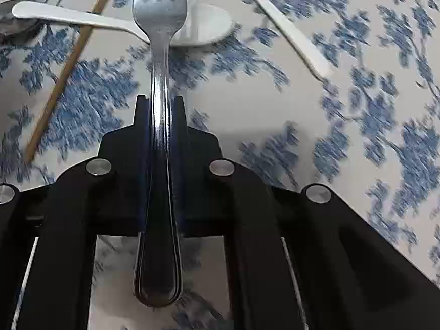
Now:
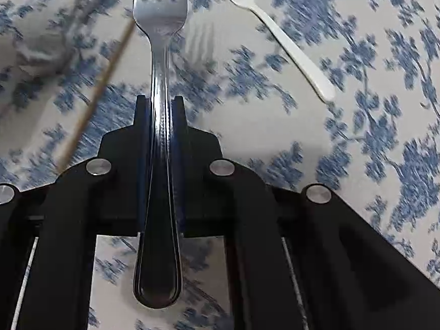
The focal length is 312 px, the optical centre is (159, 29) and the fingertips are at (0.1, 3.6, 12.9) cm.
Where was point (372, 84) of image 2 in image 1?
[367, 61]
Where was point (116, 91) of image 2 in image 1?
[89, 68]
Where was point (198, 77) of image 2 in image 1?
[180, 51]
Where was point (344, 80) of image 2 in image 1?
[338, 56]
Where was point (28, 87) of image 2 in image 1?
out of view
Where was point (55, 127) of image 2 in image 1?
[21, 109]
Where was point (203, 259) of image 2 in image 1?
[192, 257]
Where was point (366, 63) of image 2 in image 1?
[359, 38]
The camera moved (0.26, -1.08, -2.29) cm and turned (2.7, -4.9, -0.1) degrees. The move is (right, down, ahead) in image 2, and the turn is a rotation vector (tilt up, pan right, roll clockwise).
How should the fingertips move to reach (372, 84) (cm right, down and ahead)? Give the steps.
In image 1: (367, 61)
Lens distortion: too large to triangulate
Depth ≈ 20.0 cm
Right of the camera ≈ 16.8 cm
Down from the camera ≈ 4.3 cm
Offset = (right, down, depth) - fingertips = (16.8, 4.3, 20.0) - (0.1, 3.6, 12.9) = (16.7, 0.7, 7.1) cm
Would closing now pinch that exact spot? no
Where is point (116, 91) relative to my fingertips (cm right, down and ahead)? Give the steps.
In image 1: (89, 68)
Lens distortion: small
Corrected for the turn = (89, 68) rotated by (-2.7, 4.9, 0.1) degrees = (116, 82)
Parallax in y = 82 - 91 = -9 px, too small to triangulate
Depth ≈ 22.2 cm
Right of the camera = (x - centre x) × depth / focal length = (116 - 159) × 22.2 / 312 = -3.1 cm
Down from the camera = (y - centre y) × depth / focal length = (91 - 29) × 22.2 / 312 = 4.4 cm
Offset = (right, down, depth) - fingertips = (-3.1, 4.4, 22.2) - (0.1, 3.6, 12.9) = (-3.2, 0.8, 9.3) cm
Would closing now pinch that exact spot? no
